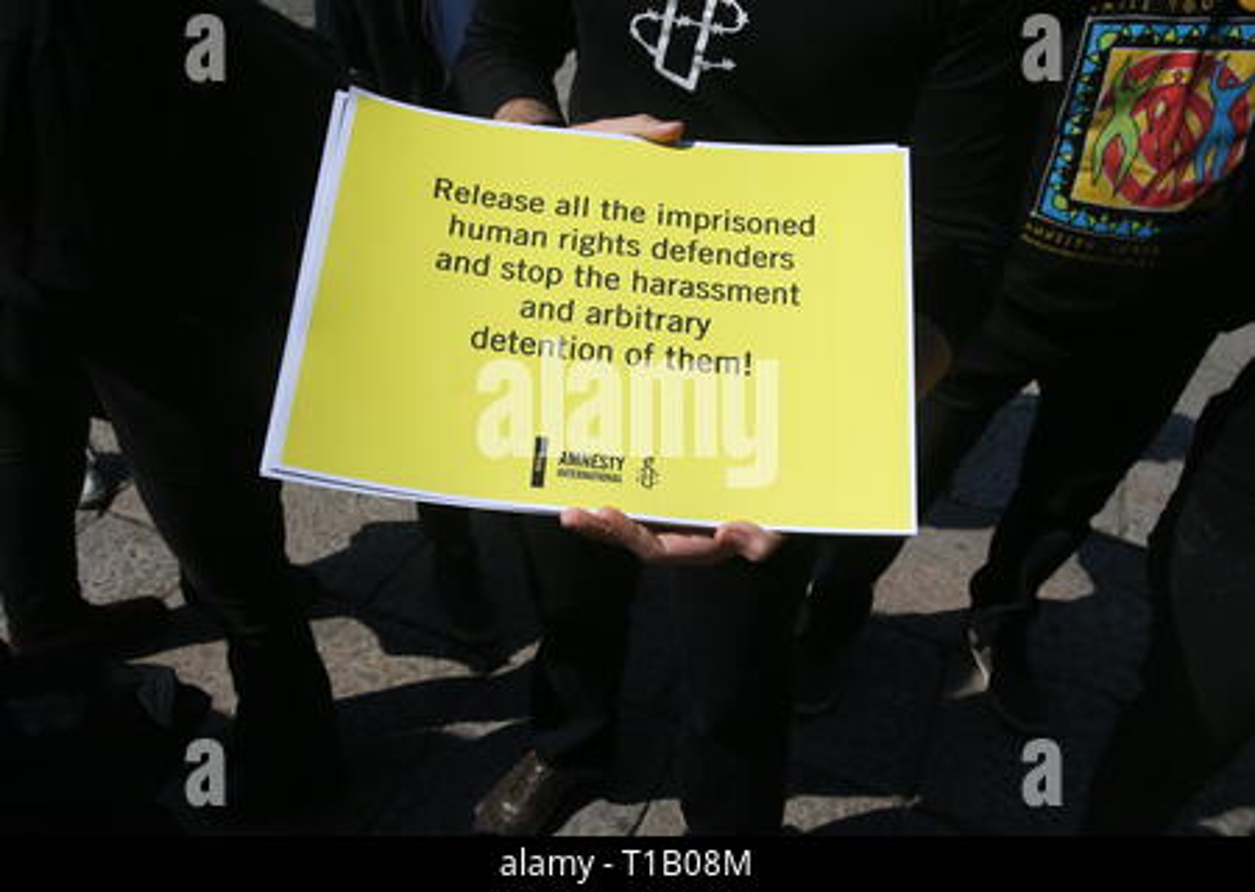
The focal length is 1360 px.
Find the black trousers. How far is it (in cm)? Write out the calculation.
Position in the image: (1058, 450)
Opposite edges: (826, 631), (1183, 313)
Size in the image = √((1183 - 826)² + (631 - 313)²) = 478 px
Real size ≈ 45.0 cm
Depth = focal length × real size / size in the image = 1360 × 45.0 / 478 = 128.0 cm
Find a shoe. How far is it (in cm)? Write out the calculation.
Position in the image: (96, 628)
Opposite edges: (12, 645), (168, 611)
Size in the image = √((168 - 12)² + (645 - 611)²) = 160 px
Real size ≈ 16.8 cm
Depth = focal length × real size / size in the image = 1360 × 16.8 / 160 = 142.8 cm
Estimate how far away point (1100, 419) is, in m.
1.267
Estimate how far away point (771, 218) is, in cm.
82.5
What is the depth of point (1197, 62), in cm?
107.0
